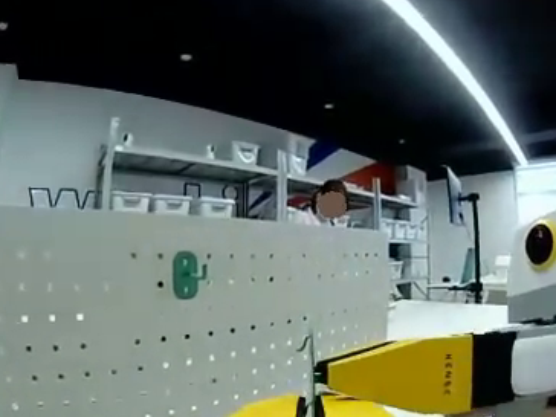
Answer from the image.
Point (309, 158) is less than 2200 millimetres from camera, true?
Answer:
nope
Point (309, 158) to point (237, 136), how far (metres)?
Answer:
1.117 metres
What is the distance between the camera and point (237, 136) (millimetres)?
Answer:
3446 millimetres
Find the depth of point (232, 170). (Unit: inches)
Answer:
110.9 inches
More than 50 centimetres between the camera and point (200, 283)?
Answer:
nope
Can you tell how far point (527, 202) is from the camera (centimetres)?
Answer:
449.0 centimetres
